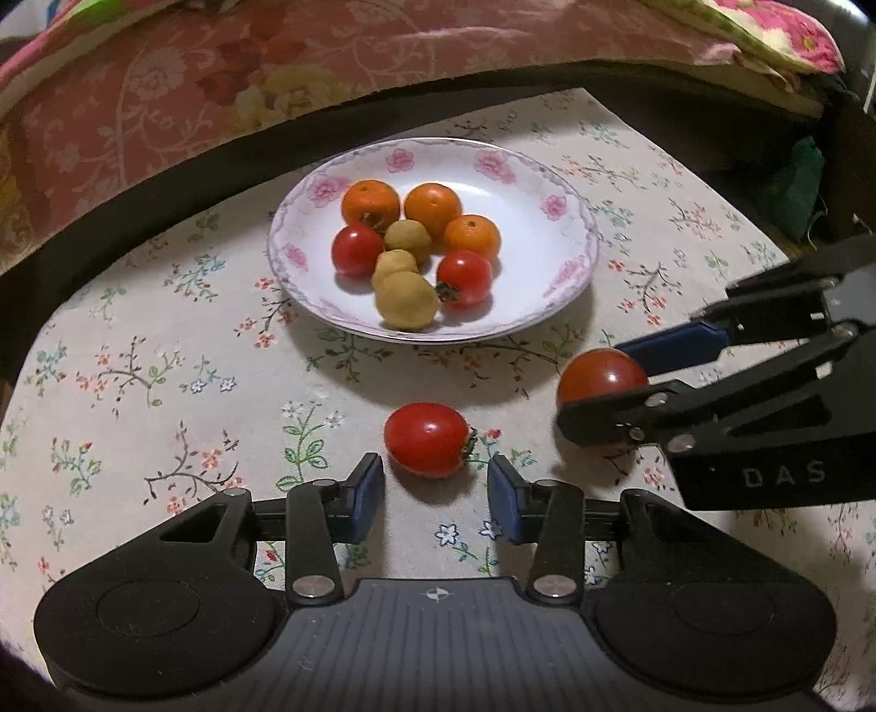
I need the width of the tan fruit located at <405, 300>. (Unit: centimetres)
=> about 2.9 centimetres
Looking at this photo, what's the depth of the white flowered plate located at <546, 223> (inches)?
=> about 9.2 inches
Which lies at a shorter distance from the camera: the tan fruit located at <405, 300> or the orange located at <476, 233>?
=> the tan fruit
